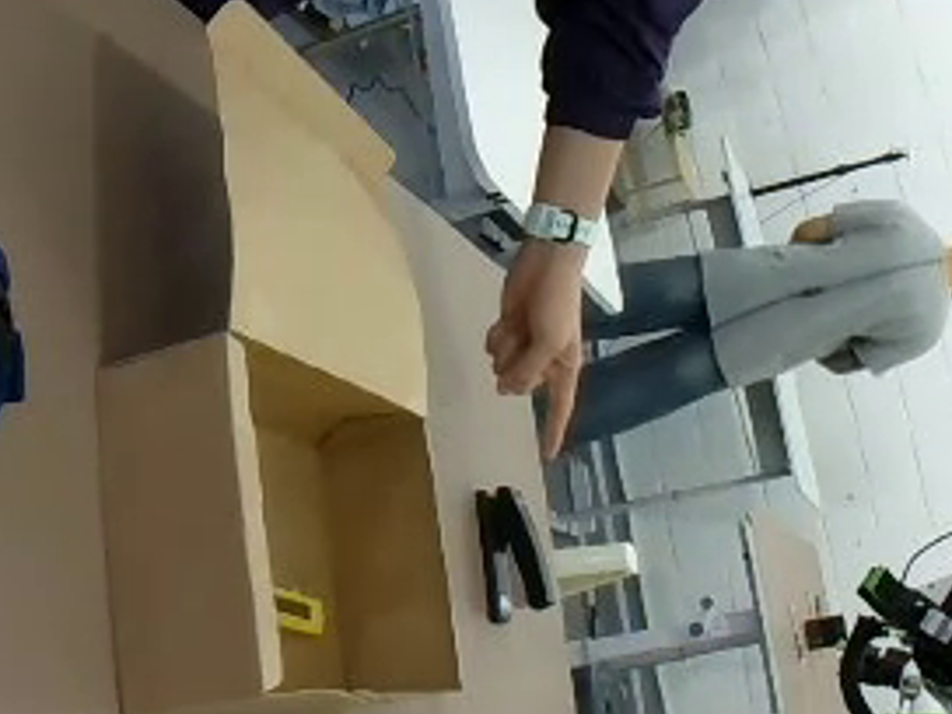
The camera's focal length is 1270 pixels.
Would nudging the camera leftward bring the box located at (201, 526) closer to the middle of the view?
Answer:
yes
To back away from the box located at (201, 526), should the gripper move toward the right or left side of the image?
Answer:
right
